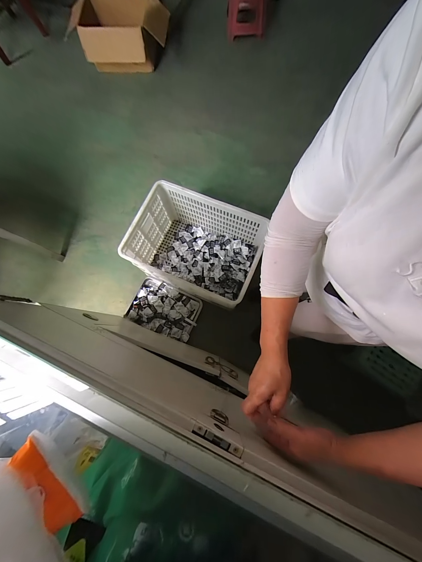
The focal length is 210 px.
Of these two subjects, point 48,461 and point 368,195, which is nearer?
point 368,195

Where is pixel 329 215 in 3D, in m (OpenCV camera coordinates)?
(0.139, -0.077, 0.247)

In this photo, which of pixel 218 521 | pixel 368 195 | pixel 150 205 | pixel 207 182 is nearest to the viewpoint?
pixel 368 195

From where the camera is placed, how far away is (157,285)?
1263 mm

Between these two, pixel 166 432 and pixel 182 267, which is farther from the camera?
pixel 182 267

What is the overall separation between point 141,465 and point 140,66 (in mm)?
2289

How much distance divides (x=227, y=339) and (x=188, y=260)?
0.511 meters

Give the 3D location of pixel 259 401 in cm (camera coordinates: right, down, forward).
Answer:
(7.7, 19.0, 33.3)

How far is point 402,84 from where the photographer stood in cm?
13.7

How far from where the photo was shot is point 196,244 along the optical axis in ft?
4.232

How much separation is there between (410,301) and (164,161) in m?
1.663

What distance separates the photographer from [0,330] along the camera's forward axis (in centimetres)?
34.9

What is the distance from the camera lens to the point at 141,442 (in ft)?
0.957

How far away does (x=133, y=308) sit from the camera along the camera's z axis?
122.8 centimetres

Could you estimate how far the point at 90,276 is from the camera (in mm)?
1298

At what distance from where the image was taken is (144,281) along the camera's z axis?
127.7cm

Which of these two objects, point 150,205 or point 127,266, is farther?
point 127,266

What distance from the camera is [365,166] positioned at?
18.1 centimetres

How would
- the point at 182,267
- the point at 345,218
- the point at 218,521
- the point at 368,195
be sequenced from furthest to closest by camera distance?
the point at 182,267, the point at 218,521, the point at 345,218, the point at 368,195

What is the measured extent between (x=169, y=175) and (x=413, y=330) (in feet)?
4.771

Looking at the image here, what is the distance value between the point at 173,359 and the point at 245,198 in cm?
119.6

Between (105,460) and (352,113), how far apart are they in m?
0.621

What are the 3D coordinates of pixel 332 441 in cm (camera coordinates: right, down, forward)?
(18.6, 24.6, 32.4)
